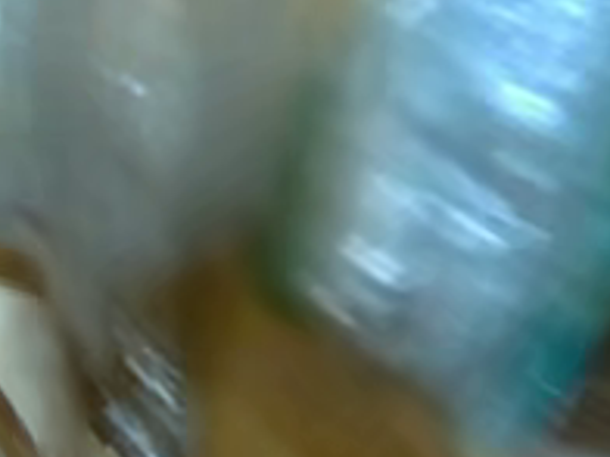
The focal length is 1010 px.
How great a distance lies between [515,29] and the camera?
10.0 cm

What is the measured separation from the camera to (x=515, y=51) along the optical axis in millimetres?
101

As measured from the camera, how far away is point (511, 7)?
0.327 ft

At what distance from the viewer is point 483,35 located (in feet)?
0.333

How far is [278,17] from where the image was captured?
0.107m

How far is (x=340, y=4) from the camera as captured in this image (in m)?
0.105

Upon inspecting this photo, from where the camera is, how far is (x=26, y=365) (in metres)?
0.116

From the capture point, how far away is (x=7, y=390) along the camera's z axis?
11.7cm

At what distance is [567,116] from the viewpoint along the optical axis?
103 millimetres
